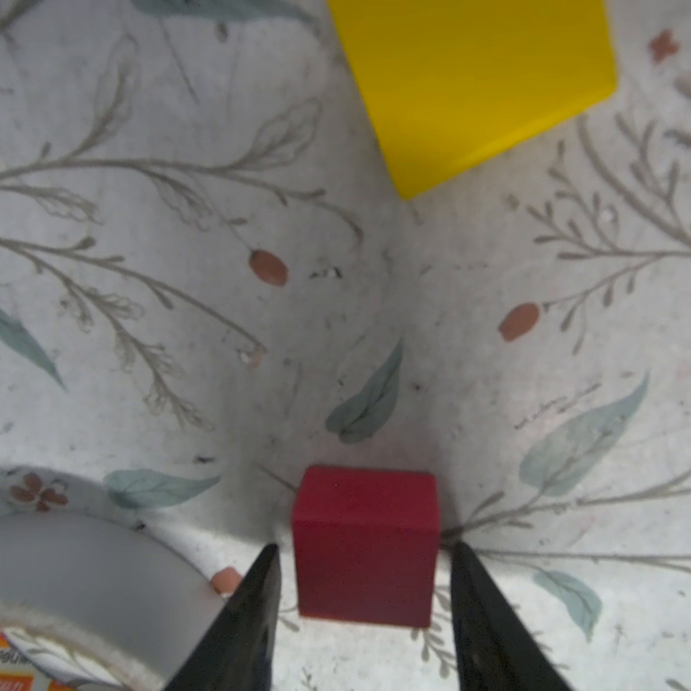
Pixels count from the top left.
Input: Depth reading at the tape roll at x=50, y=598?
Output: The tape roll at x=50, y=598 sits about 9 centimetres away.
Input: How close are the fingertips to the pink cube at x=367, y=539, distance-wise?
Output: I estimate 2 centimetres.
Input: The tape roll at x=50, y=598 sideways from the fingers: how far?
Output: Estimate: 7 centimetres left.
